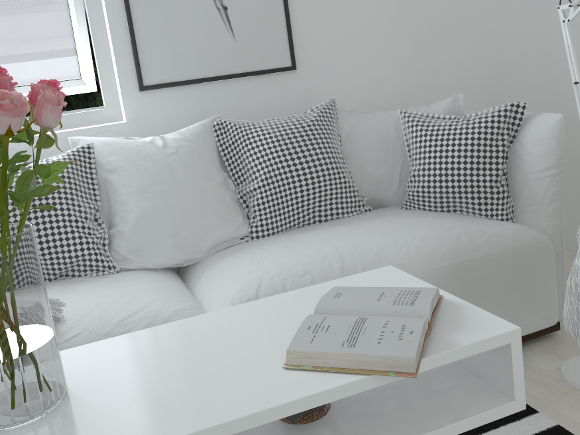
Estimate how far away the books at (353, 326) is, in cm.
112.6
